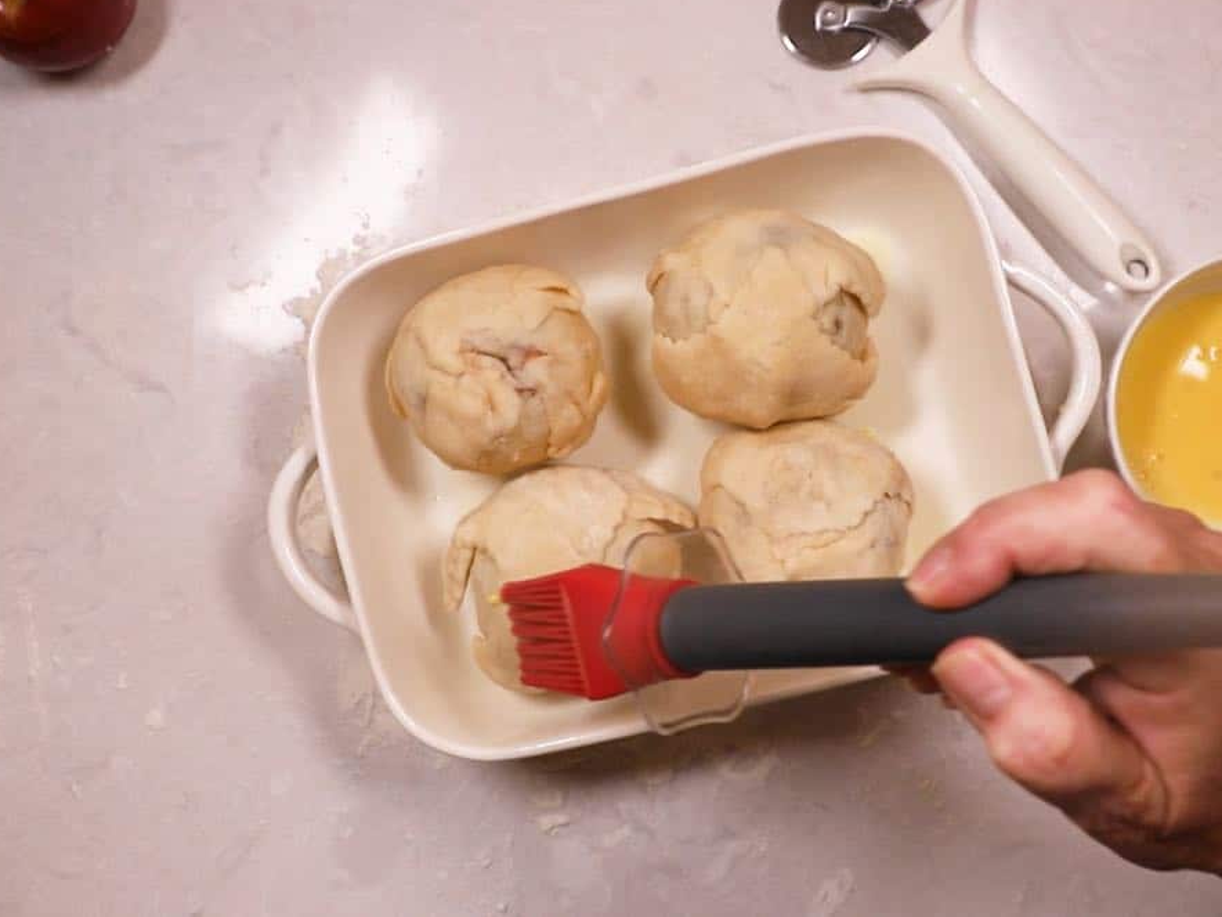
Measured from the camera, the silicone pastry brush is 486 millimetres away.
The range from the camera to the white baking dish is 681 millimetres.
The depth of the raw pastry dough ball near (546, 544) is 635 millimetres.
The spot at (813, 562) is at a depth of 630 millimetres.
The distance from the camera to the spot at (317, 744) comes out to 698 millimetres.
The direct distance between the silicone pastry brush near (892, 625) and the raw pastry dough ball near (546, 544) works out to 186 millimetres.
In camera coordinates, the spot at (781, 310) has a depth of 634 millimetres.
